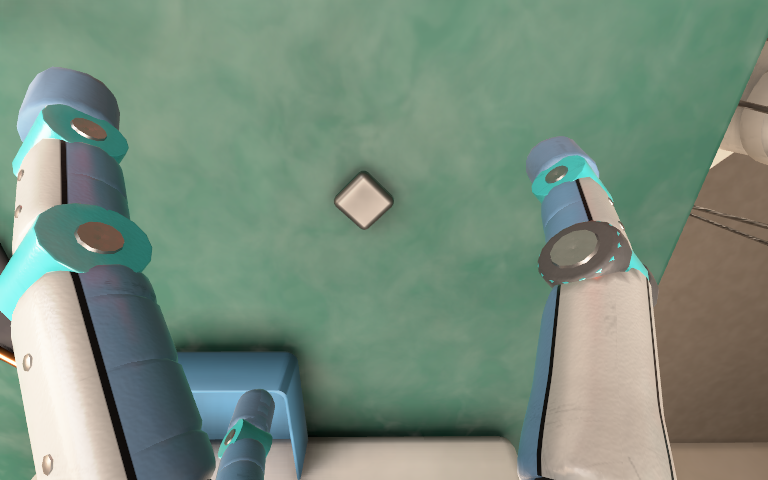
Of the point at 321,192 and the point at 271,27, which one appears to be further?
the point at 321,192

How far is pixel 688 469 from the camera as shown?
4.840ft

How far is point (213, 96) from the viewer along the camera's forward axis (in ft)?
0.728

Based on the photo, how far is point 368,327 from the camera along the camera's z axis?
0.308 metres

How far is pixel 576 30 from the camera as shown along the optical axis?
0.209 meters

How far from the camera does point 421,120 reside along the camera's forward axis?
0.756 ft

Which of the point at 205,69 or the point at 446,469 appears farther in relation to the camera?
the point at 446,469

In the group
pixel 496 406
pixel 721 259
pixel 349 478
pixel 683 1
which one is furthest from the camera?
pixel 721 259

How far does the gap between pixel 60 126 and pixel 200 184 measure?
203 mm

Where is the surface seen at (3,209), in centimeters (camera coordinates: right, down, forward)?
(-28.5, -2.3, 25.3)

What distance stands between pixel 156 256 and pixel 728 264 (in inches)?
63.88

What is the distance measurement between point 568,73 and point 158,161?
285 millimetres

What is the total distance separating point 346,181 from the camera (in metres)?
0.248

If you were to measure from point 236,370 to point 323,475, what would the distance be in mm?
139

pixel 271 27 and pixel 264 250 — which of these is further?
pixel 264 250

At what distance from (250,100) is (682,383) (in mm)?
1908

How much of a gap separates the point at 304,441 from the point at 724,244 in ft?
4.761

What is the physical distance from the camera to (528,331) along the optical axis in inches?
12.35

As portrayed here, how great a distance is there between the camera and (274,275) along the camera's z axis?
283mm

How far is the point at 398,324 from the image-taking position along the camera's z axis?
0.307 meters

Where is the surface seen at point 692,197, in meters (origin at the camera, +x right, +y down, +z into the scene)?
(0.235, -0.032, 0.258)

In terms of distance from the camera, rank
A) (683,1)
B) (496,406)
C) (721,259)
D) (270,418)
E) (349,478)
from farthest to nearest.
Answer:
(721,259) → (496,406) → (349,478) → (683,1) → (270,418)

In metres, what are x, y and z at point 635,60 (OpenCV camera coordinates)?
(0.161, -0.115, 0.217)
